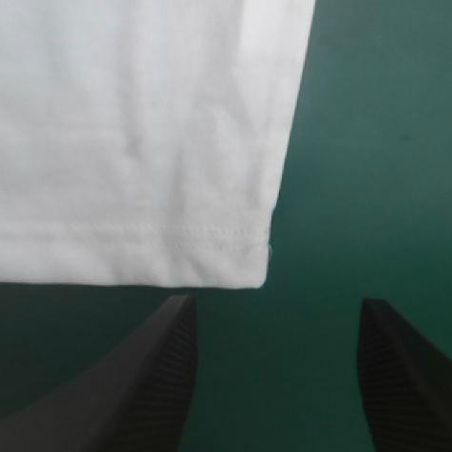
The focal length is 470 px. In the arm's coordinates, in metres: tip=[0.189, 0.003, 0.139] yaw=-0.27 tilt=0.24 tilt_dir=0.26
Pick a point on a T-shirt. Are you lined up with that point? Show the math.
T-shirt: pixel (131, 119)
Going straight down, the gripper lands at: (245, 257)
Gap right in the image ≈ -0.039 m
Gap up in the image ≈ 0.050 m
Image right, in the arm's axes = (cos(yaw), sin(yaw)) = (cos(-0.27), sin(-0.27)) = (0.964, -0.267)
Image up, in the arm's axes = (-sin(yaw), cos(yaw)) = (0.267, 0.964)
Move = gap right × image right + gap up × image up = -0.039 × (0.964, -0.267) + 0.050 × (0.267, 0.964) = (-0.024, 0.059) m
New position = tip + move = (0.189, 0.003) + (-0.024, 0.059) = (0.165, 0.062) m
Distance to move = √((-0.024)² + 0.059²) = 0.064 m
Lined up (within 0.02 m)? 0.064 ≥ 0.02, so no
